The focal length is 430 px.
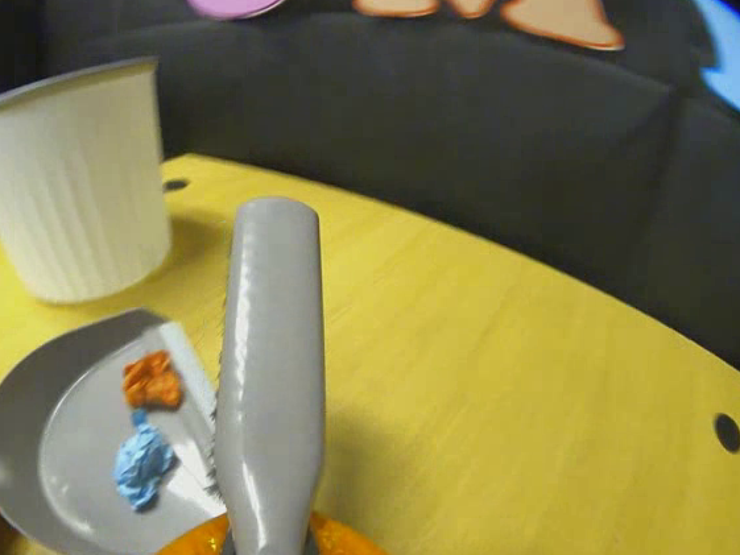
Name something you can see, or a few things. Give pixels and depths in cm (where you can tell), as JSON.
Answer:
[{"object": "garbage bin", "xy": [71, 179]}, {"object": "orange scrap", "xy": [152, 377]}, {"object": "blue scrap", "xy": [143, 464]}, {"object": "broom", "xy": [272, 392], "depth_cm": 11.4}, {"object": "dustpan", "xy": [83, 458]}]

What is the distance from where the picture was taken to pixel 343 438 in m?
0.239

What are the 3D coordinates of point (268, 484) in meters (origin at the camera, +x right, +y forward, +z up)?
(-0.024, 0.097, -0.059)

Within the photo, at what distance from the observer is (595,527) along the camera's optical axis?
204mm

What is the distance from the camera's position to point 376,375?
0.946 ft

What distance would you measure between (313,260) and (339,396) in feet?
0.487

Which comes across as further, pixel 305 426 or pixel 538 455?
pixel 538 455

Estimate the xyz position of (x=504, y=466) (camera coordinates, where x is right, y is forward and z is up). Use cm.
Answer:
(8.9, 23.6, -12.2)

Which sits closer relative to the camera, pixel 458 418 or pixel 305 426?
pixel 305 426

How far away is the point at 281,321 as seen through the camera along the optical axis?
129 millimetres

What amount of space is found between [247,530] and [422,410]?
19.1cm

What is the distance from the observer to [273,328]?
0.127 metres

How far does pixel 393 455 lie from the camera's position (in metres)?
0.233

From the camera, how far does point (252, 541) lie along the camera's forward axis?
0.086m

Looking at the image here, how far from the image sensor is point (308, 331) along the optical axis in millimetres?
130

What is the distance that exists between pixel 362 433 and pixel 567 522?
0.148 m

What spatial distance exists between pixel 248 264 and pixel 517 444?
0.215 meters
